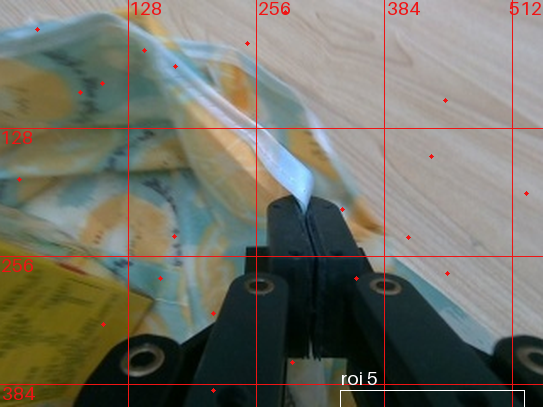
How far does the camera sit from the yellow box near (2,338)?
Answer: 8.5 cm
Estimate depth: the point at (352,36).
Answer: 19.5 cm
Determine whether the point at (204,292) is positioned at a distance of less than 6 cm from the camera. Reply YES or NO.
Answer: NO
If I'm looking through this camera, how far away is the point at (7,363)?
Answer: 9.1 cm
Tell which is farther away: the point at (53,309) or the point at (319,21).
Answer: the point at (319,21)
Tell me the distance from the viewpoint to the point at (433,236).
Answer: 15.2 cm
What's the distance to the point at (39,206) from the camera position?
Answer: 17.2 cm
